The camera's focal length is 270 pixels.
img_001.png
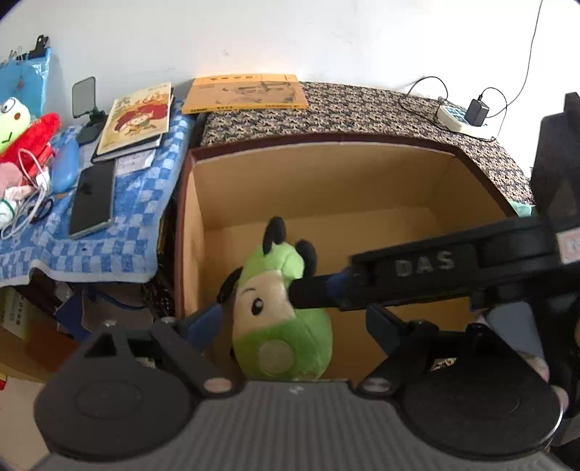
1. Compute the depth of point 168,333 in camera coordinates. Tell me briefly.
Point 168,333 sits 8 cm from the camera.
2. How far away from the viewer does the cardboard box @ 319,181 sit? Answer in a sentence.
Looking through the camera, the cardboard box @ 319,181 is about 29 cm away.
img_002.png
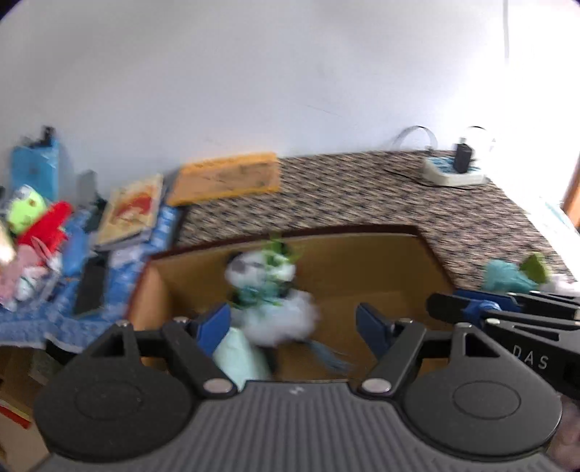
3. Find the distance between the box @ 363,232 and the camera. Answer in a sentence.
The box @ 363,232 has a depth from the camera of 30 cm.
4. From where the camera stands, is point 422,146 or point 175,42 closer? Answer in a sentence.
Comparing how far point 422,146 and point 175,42 are from the camera, the nearer is point 175,42.
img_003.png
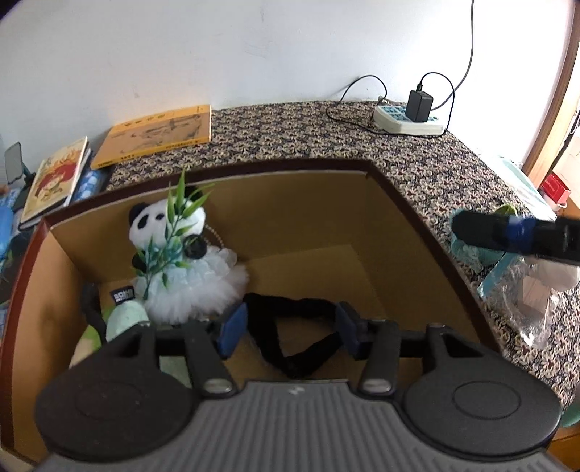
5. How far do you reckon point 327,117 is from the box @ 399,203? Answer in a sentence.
A straight line from point 327,117 to the box @ 399,203 would be 42 cm long.
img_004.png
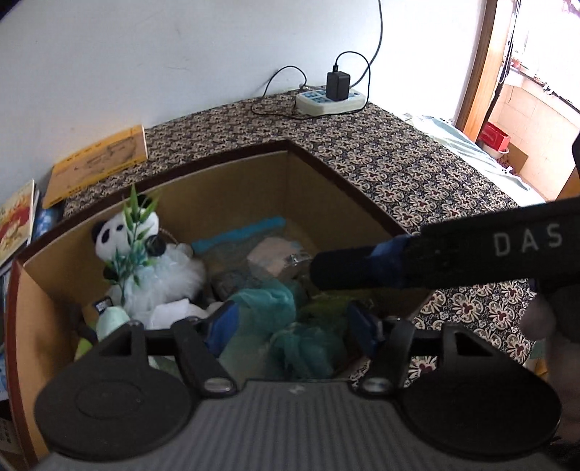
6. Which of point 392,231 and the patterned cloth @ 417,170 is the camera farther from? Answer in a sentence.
Comparing how far point 392,231 and the patterned cloth @ 417,170 are from the camera, the farther is the patterned cloth @ 417,170.
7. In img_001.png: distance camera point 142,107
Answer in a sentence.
Relative to the camera, point 142,107 sits at a depth of 43 cm.
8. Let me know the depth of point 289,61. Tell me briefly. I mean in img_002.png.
Along the camera's viewing axis, point 289,61 is 53 cm out.
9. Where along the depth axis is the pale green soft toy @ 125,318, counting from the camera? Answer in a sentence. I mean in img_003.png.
The image puts the pale green soft toy @ 125,318 at a depth of 15 cm.
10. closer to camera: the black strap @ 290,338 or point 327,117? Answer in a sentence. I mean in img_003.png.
Looking at the black strap @ 290,338 and point 327,117, what sits nearer the lens is the black strap @ 290,338.
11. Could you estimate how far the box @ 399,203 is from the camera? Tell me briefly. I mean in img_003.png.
The camera depth at the box @ 399,203 is 21 cm.
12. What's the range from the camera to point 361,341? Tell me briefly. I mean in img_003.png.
Looking through the camera, point 361,341 is about 10 cm away.
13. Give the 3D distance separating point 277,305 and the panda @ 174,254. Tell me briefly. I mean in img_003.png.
Point 277,305 and the panda @ 174,254 are 11 cm apart.
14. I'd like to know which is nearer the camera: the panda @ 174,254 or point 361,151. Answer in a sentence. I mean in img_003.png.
Comparing the panda @ 174,254 and point 361,151, the smaller distance from the camera belongs to the panda @ 174,254.
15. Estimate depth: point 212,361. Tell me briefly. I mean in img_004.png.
Point 212,361 appears at a camera distance of 7 cm.
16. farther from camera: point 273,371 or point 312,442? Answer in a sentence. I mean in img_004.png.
Checking point 273,371 against point 312,442, the farther from the camera turns out to be point 273,371.
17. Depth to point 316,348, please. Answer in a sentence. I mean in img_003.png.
The distance from the camera to point 316,348 comes out to 22 cm.
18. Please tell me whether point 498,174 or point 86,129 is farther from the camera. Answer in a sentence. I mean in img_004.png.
As for point 498,174 and point 86,129, the farther away is point 498,174.
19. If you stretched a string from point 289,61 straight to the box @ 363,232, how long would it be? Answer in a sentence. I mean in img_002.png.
A string stretched from point 289,61 to the box @ 363,232 would measure 48 cm.
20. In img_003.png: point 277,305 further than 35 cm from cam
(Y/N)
N.
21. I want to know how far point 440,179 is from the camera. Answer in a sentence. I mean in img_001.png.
The estimated depth of point 440,179 from the camera is 32 cm.
